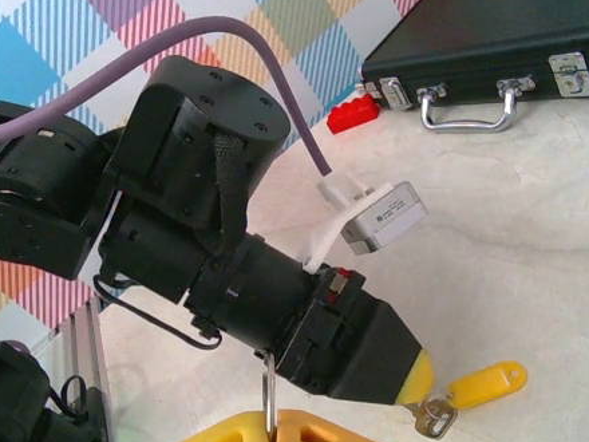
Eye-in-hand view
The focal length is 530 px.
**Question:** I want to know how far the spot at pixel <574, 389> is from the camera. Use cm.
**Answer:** Looks like 29.3 cm.

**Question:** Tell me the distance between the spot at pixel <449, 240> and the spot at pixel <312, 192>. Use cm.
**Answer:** I'd say 21.5 cm.

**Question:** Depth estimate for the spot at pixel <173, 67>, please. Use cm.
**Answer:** Roughly 24.0 cm.

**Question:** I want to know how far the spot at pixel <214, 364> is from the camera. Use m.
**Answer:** Roughly 0.483 m.

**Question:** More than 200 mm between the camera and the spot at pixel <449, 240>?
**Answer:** yes

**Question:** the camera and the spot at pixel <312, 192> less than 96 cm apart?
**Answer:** yes

